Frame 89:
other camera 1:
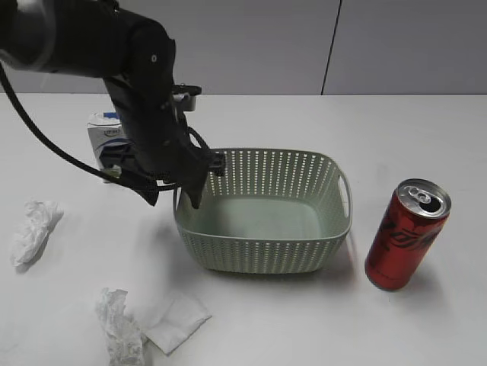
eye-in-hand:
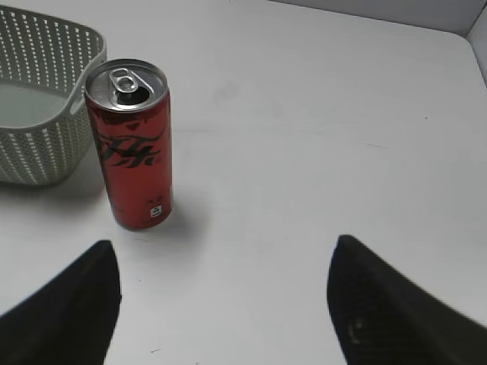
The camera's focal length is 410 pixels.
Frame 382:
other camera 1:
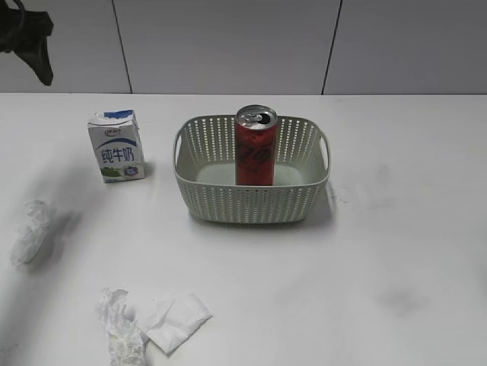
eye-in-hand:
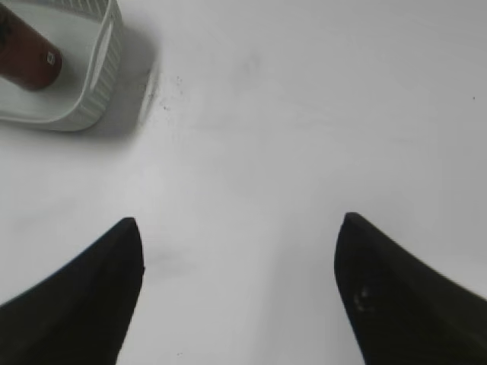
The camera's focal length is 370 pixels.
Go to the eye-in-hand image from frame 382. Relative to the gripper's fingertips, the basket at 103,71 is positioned 4.7 inches to the left, 0.5 inches up and 9.7 inches forward.
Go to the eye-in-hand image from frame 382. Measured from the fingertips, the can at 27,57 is 12.4 inches away.
